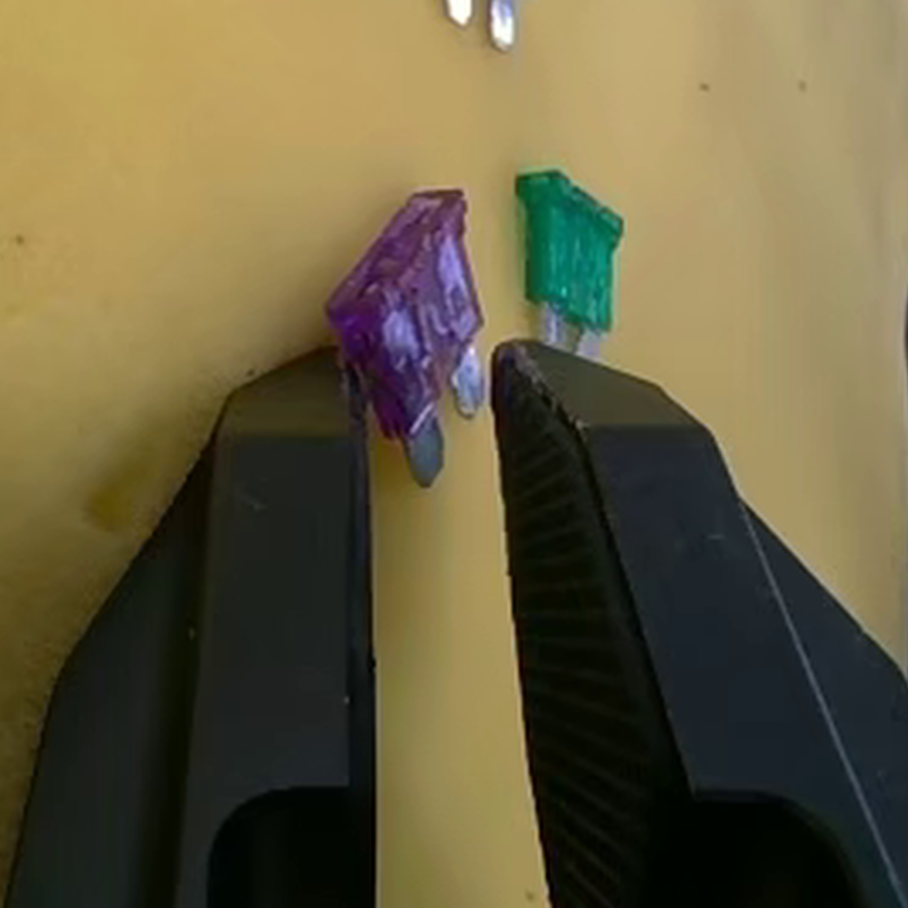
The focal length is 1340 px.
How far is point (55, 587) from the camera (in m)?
0.07
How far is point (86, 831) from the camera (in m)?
0.06
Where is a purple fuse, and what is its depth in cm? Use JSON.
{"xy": [404, 313], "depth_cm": 10.1}
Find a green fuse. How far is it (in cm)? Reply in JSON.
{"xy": [577, 235], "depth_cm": 13.9}
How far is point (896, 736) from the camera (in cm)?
6.2
